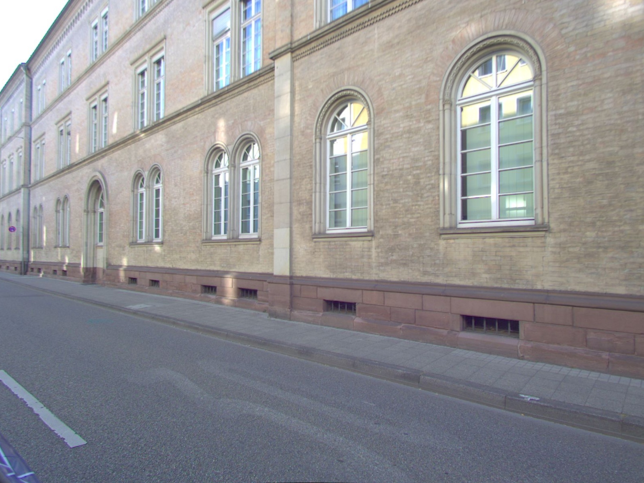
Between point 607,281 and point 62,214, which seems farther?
point 62,214

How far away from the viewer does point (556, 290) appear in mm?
5398

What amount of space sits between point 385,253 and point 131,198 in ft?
39.7

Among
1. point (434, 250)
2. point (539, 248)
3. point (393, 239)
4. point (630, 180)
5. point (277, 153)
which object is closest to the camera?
point (630, 180)

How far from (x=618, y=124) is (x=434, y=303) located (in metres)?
3.33

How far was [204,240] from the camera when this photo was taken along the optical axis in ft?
39.0

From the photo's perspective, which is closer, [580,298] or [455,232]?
[580,298]

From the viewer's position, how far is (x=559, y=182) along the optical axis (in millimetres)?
5416

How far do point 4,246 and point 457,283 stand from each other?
37.1 m

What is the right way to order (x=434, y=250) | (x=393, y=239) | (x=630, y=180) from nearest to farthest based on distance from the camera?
(x=630, y=180) → (x=434, y=250) → (x=393, y=239)

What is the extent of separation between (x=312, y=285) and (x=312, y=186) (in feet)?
6.62

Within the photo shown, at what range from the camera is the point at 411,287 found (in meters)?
6.79

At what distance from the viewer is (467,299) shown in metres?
6.11

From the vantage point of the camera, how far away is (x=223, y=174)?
11.7m

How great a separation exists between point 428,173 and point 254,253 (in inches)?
204

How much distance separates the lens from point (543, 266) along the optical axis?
5527 millimetres

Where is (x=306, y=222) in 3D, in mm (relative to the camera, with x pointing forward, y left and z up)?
(8588, 325, 387)

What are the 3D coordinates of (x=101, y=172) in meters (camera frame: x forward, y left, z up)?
(17.88, 9.97, 3.06)

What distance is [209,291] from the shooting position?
11.9 m

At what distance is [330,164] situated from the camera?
28.0 feet

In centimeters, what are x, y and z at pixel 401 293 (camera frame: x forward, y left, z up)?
(685, -135, -86)

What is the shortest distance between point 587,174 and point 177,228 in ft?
36.9

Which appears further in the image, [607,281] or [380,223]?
[380,223]
